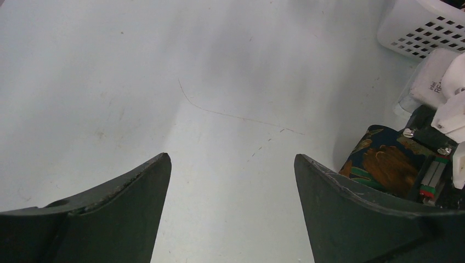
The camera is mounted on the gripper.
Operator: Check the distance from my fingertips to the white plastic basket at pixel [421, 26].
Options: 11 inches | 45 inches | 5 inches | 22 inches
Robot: 11 inches
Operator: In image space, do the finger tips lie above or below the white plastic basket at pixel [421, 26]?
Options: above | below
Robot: below
